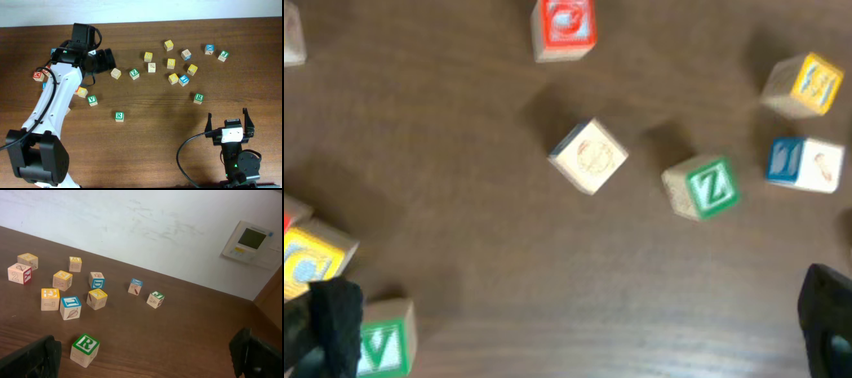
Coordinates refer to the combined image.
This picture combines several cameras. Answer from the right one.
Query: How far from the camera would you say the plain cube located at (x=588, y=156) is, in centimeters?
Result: 23.9
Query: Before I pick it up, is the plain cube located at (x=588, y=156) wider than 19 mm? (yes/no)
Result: Yes.
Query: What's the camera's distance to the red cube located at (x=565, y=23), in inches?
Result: 9.4
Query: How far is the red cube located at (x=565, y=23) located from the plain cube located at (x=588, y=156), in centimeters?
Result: 7.6
